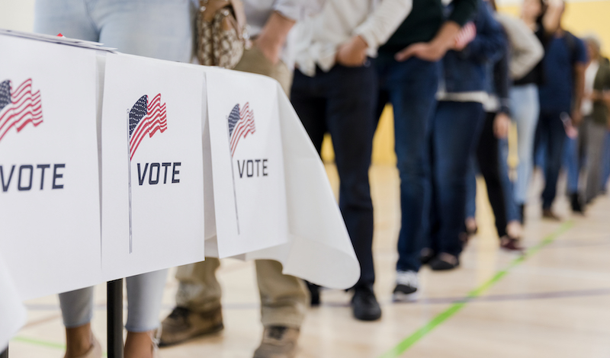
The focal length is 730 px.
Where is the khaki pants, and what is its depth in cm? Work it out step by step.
Pixel: (268, 271)
Edges: (261, 52), (263, 324)
Size in the image = √((263 - 261)² + (324 - 52)²) = 272 px
Real size ≈ 87.2 cm
Distance from the camera = focal length · real size / size in the image = 730 · 87.2 / 272 = 234.0 cm
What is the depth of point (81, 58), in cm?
153.6
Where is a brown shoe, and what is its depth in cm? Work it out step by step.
Pixel: (189, 325)
Edges: (161, 332), (222, 316)
Size in the image = √((222 - 161)² + (332 - 316)²) = 63 px
Real size ≈ 21.1 cm
Distance from the camera = focal length · real size / size in the image = 730 · 21.1 / 63 = 244.5 cm
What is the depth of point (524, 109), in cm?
499.4
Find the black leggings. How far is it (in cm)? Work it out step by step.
Pixel: (492, 173)
Edges: (486, 113), (501, 237)
Size in the image = √((501 - 486)² + (237 - 113)²) = 125 px
Real size ≈ 70.0 cm
Distance from the camera = focal length · real size / size in the image = 730 · 70.0 / 125 = 408.8 cm
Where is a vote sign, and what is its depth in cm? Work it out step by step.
Pixel: (152, 164)
Edges: (150, 270), (153, 59)
Size in the image = √((153 - 150)² + (270 - 59)²) = 211 px
Real size ≈ 46.5 cm
Distance from the camera = focal length · real size / size in the image = 730 · 46.5 / 211 = 160.9 cm
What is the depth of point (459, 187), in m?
3.607
